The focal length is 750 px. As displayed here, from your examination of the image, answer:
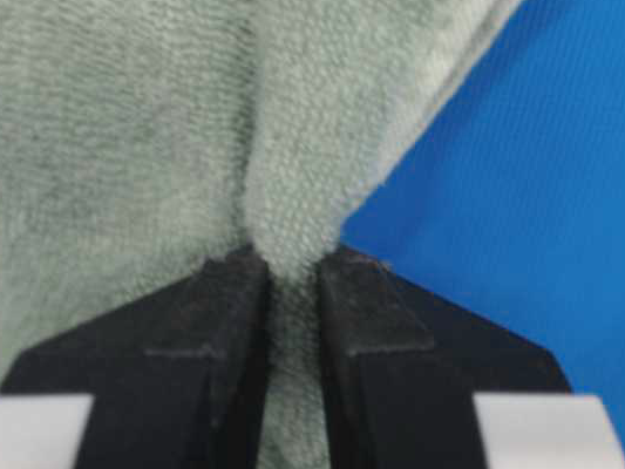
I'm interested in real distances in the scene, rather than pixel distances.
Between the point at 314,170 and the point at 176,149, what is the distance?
0.100 ft

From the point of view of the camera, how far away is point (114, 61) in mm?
138

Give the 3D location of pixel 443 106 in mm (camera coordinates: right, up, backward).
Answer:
(25, 24, -142)

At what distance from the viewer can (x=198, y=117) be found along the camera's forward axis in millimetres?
141

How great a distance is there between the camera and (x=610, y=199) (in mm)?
145

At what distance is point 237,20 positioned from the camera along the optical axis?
0.441ft

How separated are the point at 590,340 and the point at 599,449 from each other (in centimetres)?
1.7

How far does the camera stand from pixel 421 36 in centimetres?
12.7

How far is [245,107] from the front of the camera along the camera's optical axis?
0.462 feet

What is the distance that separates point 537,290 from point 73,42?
0.094 metres

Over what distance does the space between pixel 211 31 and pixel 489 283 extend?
67mm

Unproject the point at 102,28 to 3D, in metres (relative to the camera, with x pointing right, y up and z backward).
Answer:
(-0.039, 0.038, -0.136)

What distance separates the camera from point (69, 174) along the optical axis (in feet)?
0.480

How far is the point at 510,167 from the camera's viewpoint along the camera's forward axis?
14.5 cm

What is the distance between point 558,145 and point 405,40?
38 millimetres

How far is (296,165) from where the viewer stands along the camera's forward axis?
131mm

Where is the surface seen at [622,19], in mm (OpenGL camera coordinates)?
(55, 38, -132)
